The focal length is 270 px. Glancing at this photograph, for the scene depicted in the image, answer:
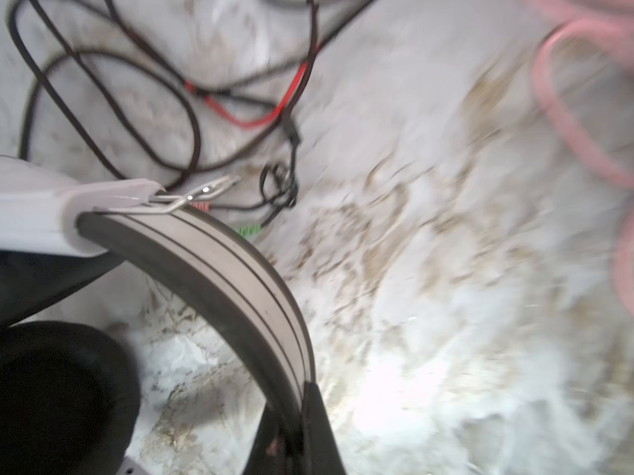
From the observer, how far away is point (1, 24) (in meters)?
0.190

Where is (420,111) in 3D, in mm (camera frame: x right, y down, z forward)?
(68, -79, 189)

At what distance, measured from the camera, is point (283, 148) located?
0.187 metres

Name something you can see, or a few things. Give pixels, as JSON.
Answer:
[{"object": "white headset", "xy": [227, 275]}]

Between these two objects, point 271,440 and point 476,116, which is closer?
point 271,440

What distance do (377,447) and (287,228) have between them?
15.1 cm

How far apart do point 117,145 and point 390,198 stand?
0.198 metres

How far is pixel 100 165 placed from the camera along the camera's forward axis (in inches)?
7.31

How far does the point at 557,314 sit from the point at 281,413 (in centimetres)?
20.2

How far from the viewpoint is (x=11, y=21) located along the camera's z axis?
190 mm

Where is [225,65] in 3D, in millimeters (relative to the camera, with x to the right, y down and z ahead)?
(-66, -114, 190)

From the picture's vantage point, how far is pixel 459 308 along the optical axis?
18.3 cm

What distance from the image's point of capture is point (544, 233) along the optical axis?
186 mm

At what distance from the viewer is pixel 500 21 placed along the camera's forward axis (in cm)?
19.3

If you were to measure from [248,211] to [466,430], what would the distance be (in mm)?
200

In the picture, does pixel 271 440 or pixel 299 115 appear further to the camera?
pixel 299 115

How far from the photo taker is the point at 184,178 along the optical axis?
18.5cm

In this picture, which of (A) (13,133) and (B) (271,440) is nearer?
(B) (271,440)
